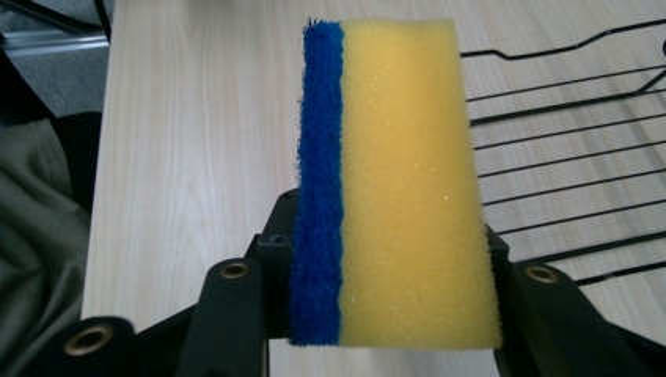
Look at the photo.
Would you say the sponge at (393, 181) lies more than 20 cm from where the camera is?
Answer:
no
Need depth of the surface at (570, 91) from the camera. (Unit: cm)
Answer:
Its depth is about 26.5 cm.
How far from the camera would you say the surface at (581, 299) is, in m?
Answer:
Approximately 0.062 m.
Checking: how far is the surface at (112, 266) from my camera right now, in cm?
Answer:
It's 22.3 cm away.
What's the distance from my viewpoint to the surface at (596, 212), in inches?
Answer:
I'd say 9.0 in.
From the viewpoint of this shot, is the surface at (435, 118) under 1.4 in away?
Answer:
no
